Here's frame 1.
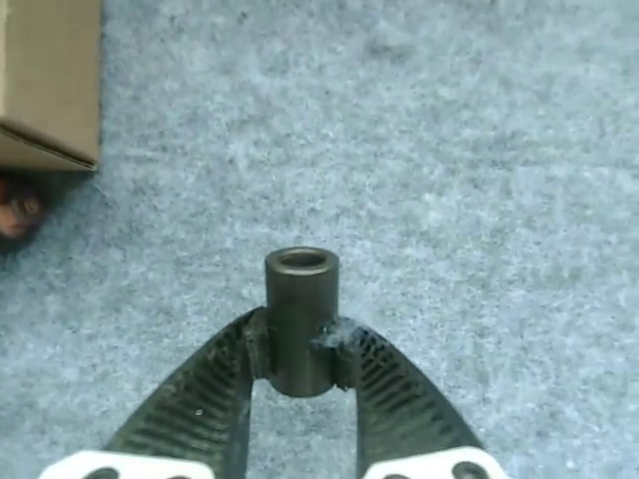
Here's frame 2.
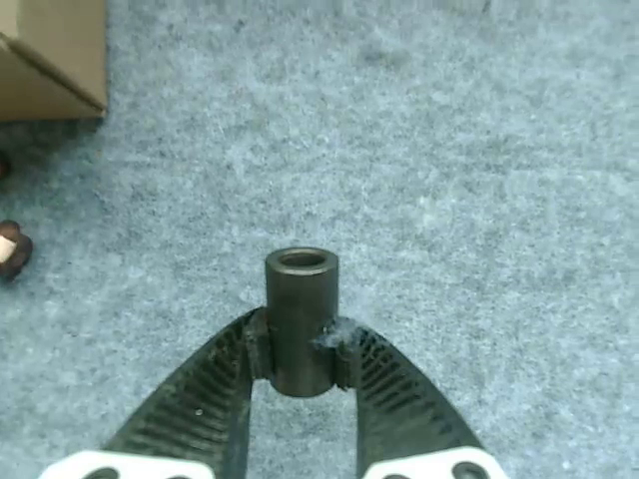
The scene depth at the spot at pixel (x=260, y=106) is 16.2cm.
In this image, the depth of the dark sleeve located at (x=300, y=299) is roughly 10.7cm.
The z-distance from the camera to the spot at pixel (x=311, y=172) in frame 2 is 16.0cm.
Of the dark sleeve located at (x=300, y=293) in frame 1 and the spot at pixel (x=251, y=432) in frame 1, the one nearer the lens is the dark sleeve located at (x=300, y=293) in frame 1.
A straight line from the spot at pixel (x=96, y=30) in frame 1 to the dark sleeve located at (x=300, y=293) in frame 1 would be 11.8cm long.
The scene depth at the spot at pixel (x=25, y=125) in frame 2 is 16.2cm.
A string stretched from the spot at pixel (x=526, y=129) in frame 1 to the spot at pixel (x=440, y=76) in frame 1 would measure 3.6cm.
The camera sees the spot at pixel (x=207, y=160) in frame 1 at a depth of 15.8cm.
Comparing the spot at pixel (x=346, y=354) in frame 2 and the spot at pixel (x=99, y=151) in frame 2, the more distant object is the spot at pixel (x=99, y=151) in frame 2.
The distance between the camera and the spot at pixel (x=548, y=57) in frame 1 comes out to 16.0cm.
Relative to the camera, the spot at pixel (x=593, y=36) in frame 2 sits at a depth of 16.4cm.
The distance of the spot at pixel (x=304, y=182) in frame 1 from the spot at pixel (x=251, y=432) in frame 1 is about 8.8cm.
